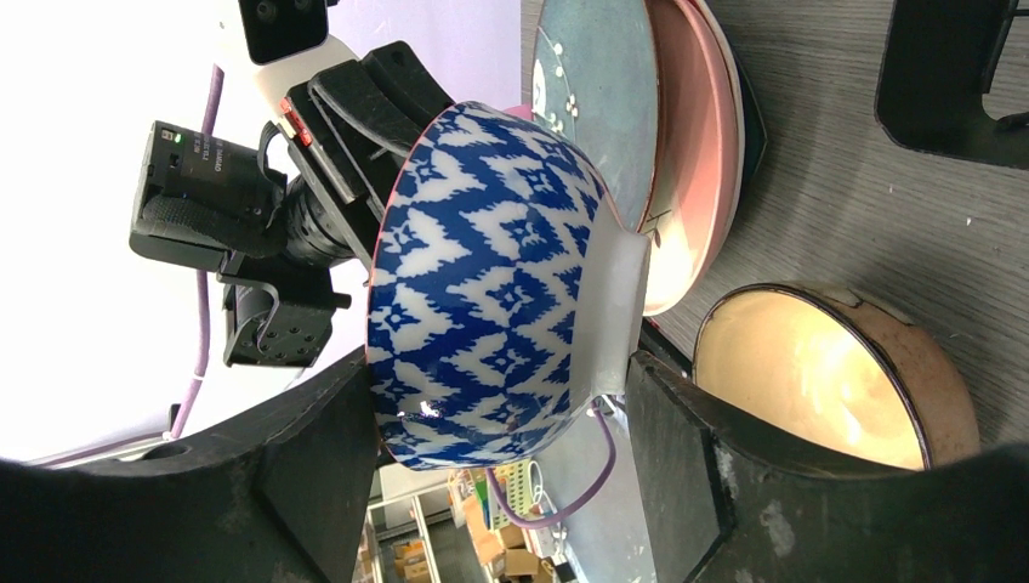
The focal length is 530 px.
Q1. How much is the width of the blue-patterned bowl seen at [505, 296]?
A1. 0.069 m

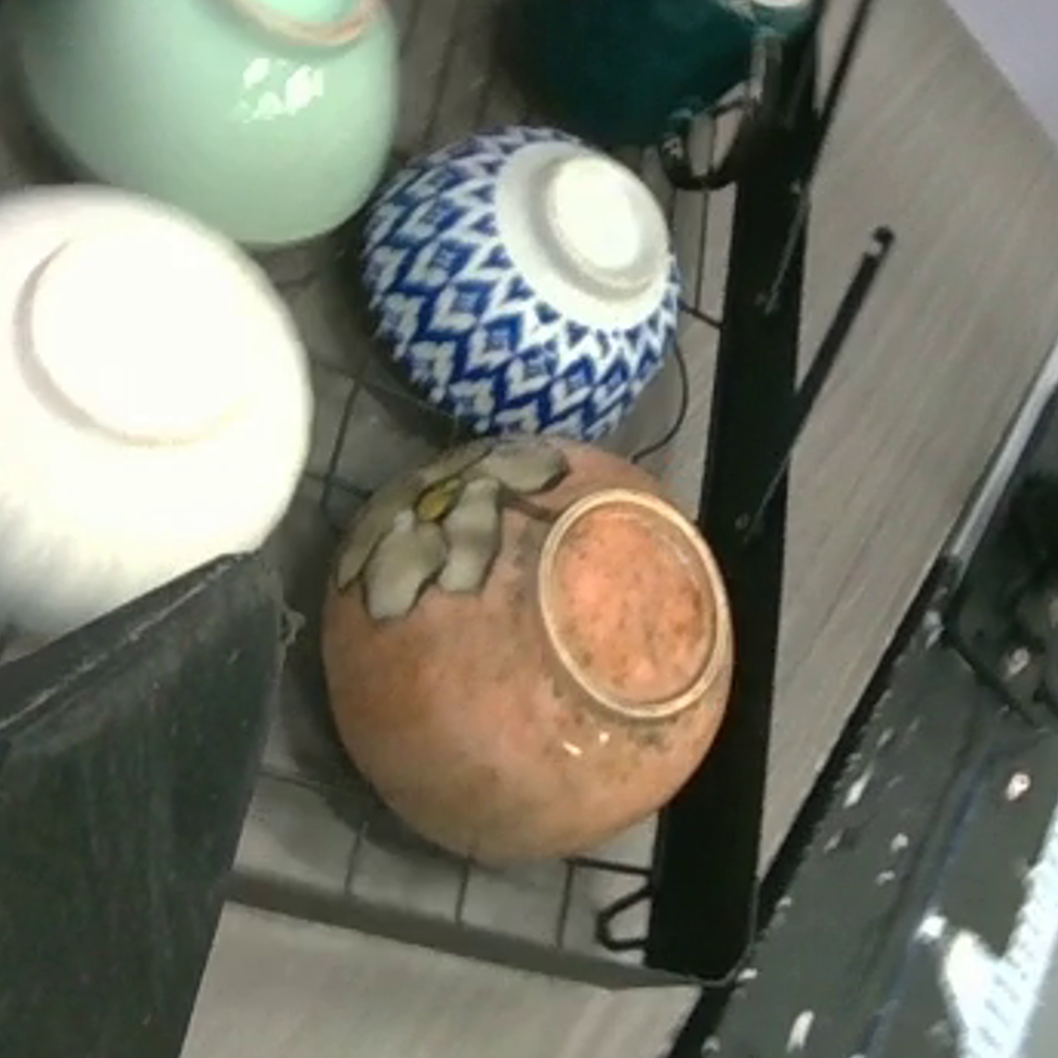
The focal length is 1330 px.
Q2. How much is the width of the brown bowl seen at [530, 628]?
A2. 0.116 m

